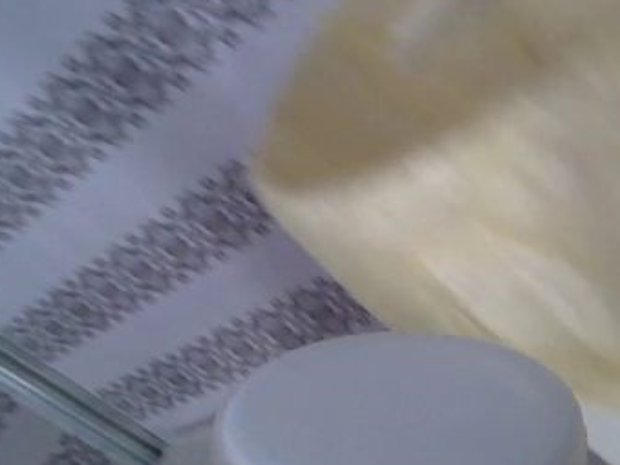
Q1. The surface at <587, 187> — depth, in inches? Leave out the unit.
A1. 5.6

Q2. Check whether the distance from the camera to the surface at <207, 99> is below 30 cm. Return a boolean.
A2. false

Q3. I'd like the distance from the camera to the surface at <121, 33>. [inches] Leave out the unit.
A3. 20.9

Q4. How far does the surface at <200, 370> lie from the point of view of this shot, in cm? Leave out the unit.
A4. 80.9

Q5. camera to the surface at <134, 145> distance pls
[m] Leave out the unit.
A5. 0.603

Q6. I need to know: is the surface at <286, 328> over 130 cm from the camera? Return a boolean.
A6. false

